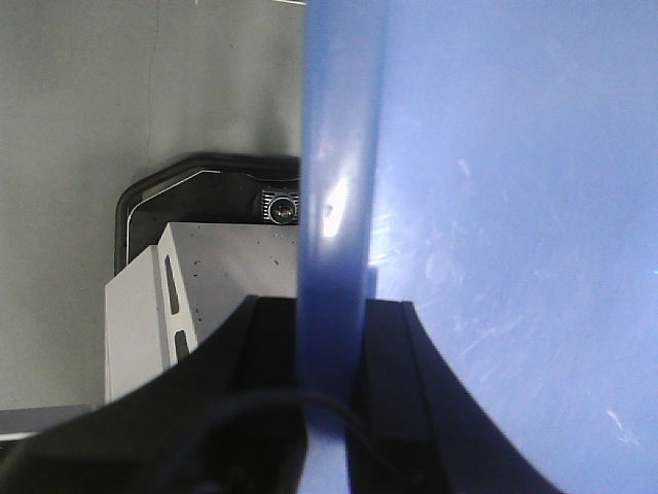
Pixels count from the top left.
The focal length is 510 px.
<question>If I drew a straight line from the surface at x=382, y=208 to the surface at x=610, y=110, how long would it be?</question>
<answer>~0.078 meters</answer>
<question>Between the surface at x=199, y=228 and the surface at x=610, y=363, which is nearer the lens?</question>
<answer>the surface at x=610, y=363</answer>
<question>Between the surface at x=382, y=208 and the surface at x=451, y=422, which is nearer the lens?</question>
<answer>the surface at x=451, y=422</answer>
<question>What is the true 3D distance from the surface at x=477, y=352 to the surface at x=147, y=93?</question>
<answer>~0.828 meters</answer>
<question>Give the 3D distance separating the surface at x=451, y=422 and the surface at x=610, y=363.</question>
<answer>~0.159 meters</answer>
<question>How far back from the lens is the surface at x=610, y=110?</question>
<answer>~0.164 meters</answer>
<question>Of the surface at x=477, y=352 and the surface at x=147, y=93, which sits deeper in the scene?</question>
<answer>the surface at x=147, y=93</answer>
